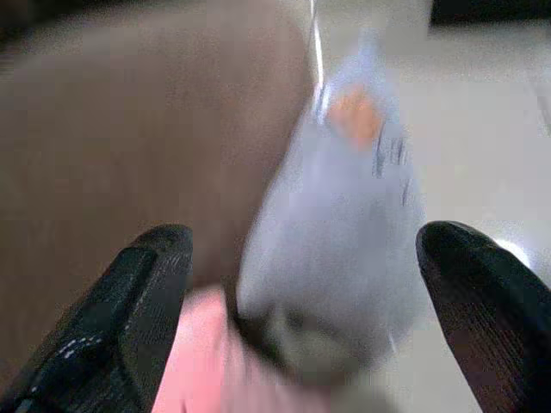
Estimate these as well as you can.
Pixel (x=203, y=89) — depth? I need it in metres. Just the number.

0.371

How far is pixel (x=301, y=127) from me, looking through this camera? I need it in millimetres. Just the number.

344

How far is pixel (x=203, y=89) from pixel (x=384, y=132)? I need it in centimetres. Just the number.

19.1

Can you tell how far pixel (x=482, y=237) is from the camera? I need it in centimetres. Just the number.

8.2

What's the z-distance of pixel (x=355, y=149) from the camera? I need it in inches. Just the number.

12.3

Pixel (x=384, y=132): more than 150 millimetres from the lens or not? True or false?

True.

